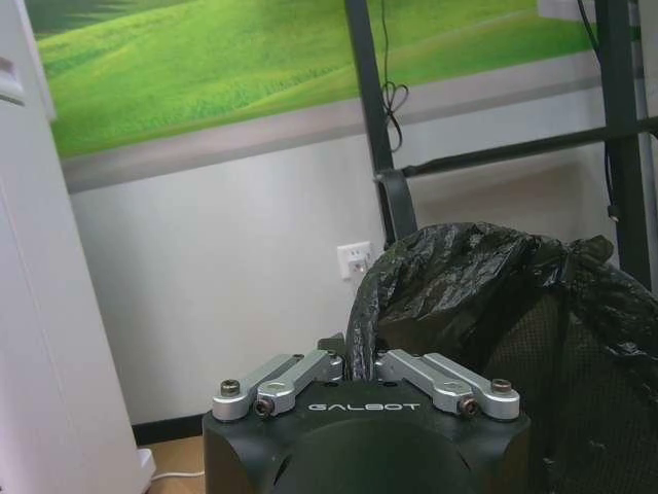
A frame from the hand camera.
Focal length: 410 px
Operator: The spot at 328,227 is further than the spot at 117,388 by how much?
Robot: by 8.4 inches
Operator: From this vantage point, how far off is the spot at 155,252?
Robot: Its depth is about 40.5 inches.
Operator: Along the viewing direction, how far away is the spot at 105,269?
Robot: About 40.9 inches.
Operator: Please determine how far apart the spot at 83,247 and the spot at 155,252 are.
Robot: Somewhere around 7.3 inches.
Operator: How far back from the lens is the spot at 83,247?
Robot: That's 40.5 inches.
Operator: How far is it from the spot at 105,269 over to the spot at 71,376?
Robot: Somewhere around 16.8 inches.
Operator: Has the spot at 71,376 got more than 17 inches of space between it and the camera? Answer yes or no.
Robot: yes
Operator: Estimate the camera's range to the spot at 233,259.
Robot: That's 40.5 inches.
